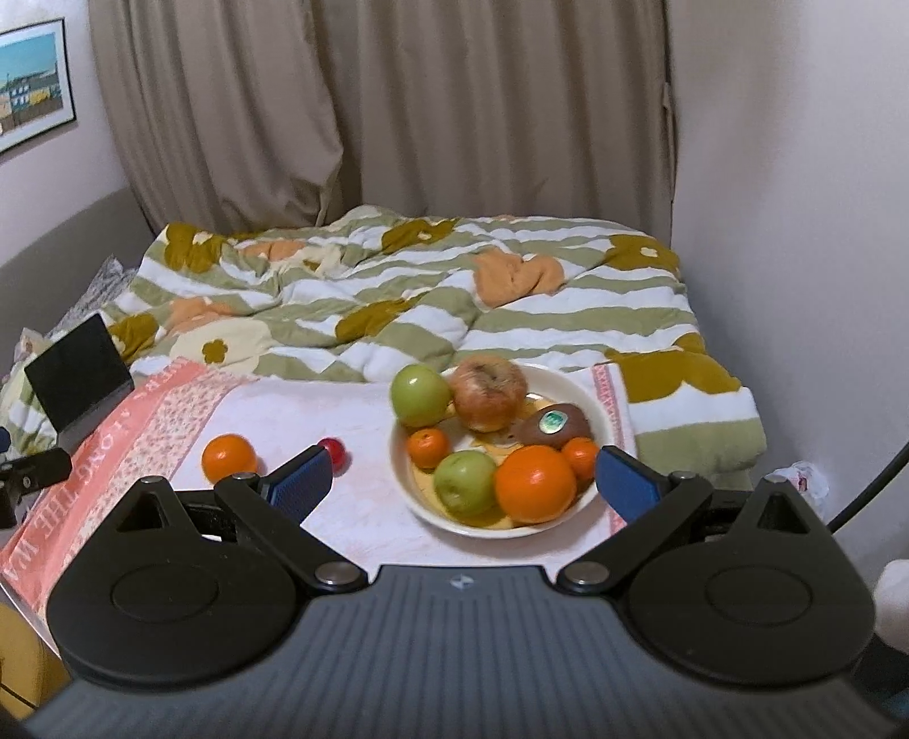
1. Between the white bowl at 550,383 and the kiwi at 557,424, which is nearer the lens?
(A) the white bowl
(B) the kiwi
B
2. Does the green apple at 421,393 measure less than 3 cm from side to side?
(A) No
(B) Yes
A
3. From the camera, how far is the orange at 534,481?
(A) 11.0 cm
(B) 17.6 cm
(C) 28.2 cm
C
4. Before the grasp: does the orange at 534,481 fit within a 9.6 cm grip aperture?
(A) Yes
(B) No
A
